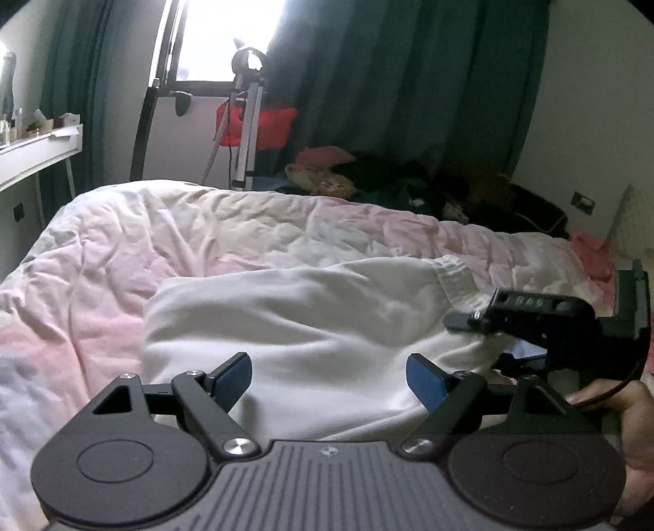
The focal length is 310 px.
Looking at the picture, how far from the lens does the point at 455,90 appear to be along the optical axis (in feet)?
4.339

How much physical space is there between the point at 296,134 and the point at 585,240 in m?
1.401

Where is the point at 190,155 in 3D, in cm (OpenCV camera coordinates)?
(-79.2, -72.3, 149.6)

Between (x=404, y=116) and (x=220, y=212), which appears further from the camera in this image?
(x=404, y=116)

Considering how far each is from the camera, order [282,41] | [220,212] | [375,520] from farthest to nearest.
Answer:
[282,41] > [220,212] > [375,520]

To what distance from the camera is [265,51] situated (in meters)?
1.160

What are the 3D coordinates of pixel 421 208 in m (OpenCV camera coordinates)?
(0.399, -0.325, 1.266)

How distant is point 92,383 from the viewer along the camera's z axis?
24.0cm

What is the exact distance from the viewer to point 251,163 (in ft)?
3.932

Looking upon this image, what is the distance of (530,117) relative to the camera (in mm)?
1418

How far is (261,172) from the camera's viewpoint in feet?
4.742

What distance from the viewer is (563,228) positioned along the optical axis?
133.5 centimetres

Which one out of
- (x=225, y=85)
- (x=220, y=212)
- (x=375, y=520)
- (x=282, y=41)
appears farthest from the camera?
(x=225, y=85)

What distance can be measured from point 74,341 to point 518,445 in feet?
1.368

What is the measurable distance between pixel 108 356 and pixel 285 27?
1.555 meters

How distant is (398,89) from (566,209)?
114.4 centimetres

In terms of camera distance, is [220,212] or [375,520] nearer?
[375,520]

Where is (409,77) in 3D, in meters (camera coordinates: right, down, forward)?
(0.421, -1.088, 1.312)

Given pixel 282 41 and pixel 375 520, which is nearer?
pixel 375 520

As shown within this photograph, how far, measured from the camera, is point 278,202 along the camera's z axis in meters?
0.656

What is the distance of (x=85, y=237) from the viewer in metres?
0.381

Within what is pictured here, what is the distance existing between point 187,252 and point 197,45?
1.627m

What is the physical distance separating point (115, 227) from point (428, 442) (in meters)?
0.551
